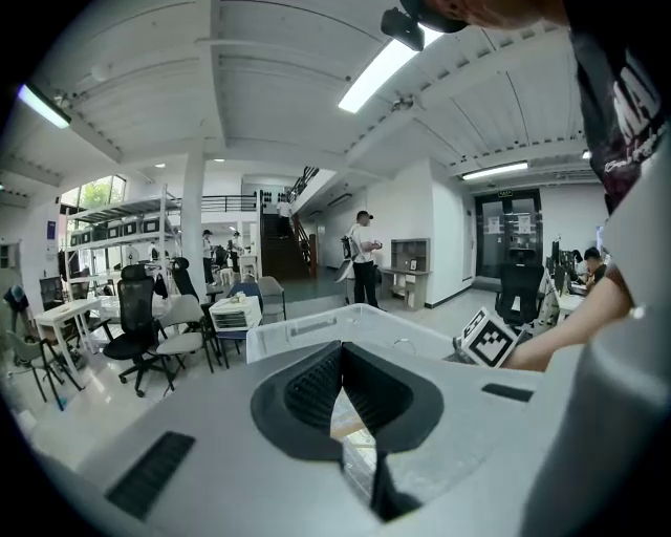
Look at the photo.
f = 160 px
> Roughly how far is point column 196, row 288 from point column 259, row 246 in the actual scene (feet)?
6.8 feet
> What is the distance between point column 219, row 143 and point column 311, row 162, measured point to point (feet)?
4.7 feet
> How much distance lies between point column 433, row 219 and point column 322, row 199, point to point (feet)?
11.1 feet
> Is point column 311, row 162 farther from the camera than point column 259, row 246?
No
